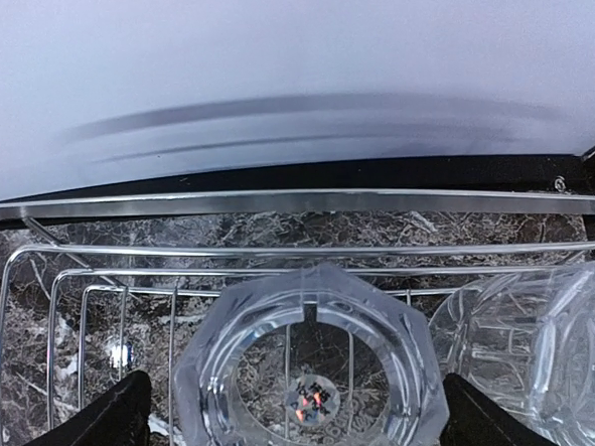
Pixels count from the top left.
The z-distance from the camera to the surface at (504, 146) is 0.210 m.
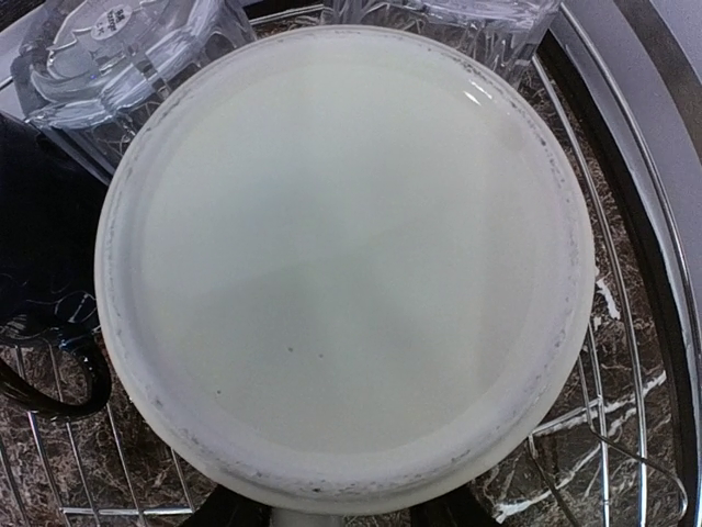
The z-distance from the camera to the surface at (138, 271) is 0.062 m.
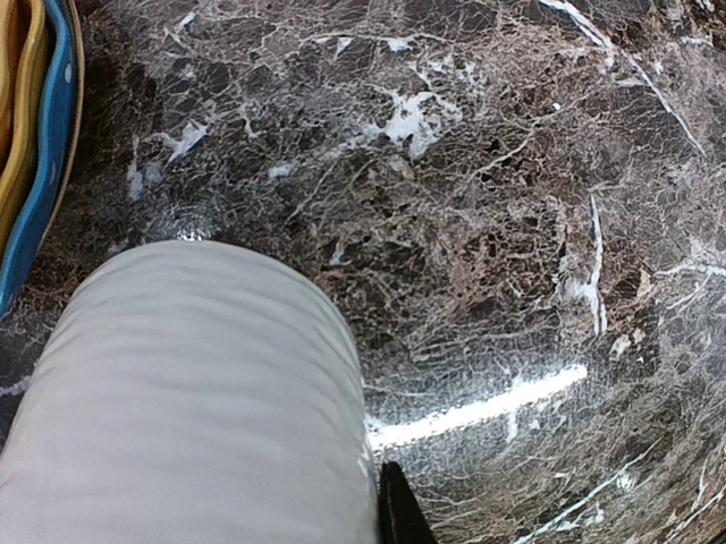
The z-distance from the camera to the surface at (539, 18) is 0.144 m.
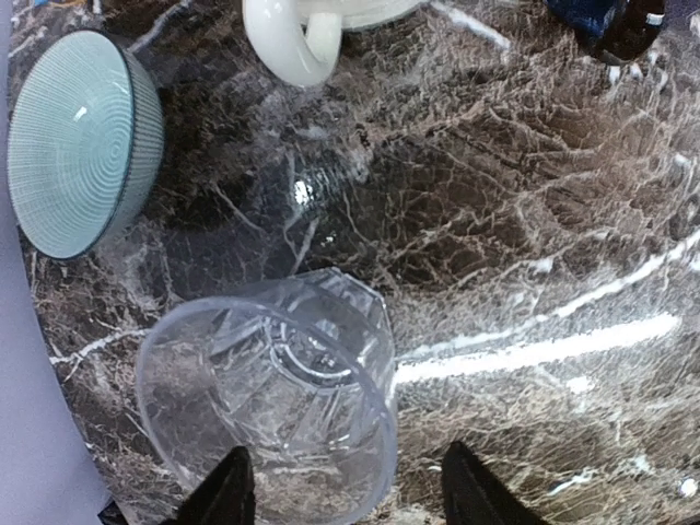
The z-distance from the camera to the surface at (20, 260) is 0.241 m.
